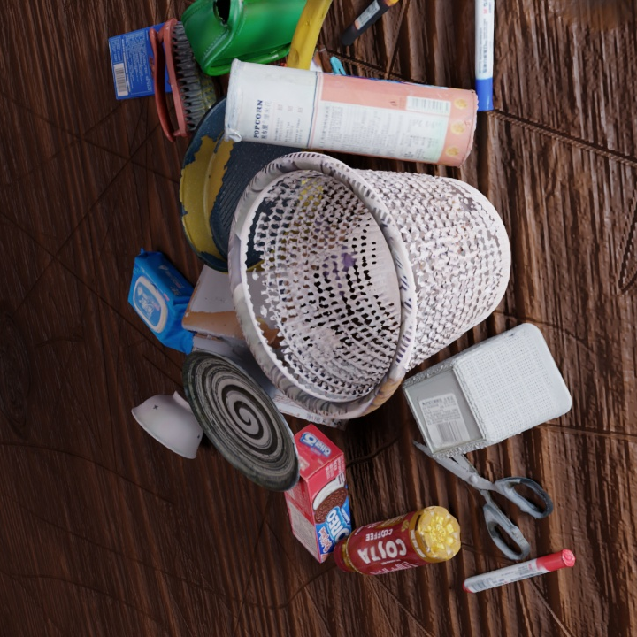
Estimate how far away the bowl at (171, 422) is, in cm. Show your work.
Opposite edges: (142, 403), (196, 457)
Real size ~ 11.3 cm
Size in the image = sqrt((196 - 142)**2 + (457 - 403)**2) = 76 px
Focal length ~ 810 px
Depth = focal length * real size / size in the image = 810 * 11.3 / 76 = 120.4 cm
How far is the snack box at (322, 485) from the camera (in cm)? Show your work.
Opposite edges: (308, 424), (323, 561)
Real size ~ 16.1 cm
Size in the image = sqrt((323 - 308)**2 + (561 - 424)**2) = 138 px
Depth = focal length * real size / size in the image = 810 * 16.1 / 138 = 94.5 cm
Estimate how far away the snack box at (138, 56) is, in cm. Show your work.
Opposite edges: (135, 30), (135, 98)
Real size ~ 9.1 cm
Size in the image = 98 - 30 = 68 px
Depth = focal length * real size / size in the image = 810 * 9.1 / 68 = 108.4 cm
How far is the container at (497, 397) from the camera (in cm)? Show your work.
Opposite edges: (417, 425), (555, 363)
Real size ~ 13.7 cm
Size in the image = sqrt((555 - 417)**2 + (425 - 363)**2) = 151 px
Depth = focal length * real size / size in the image = 810 * 13.7 / 151 = 73.5 cm
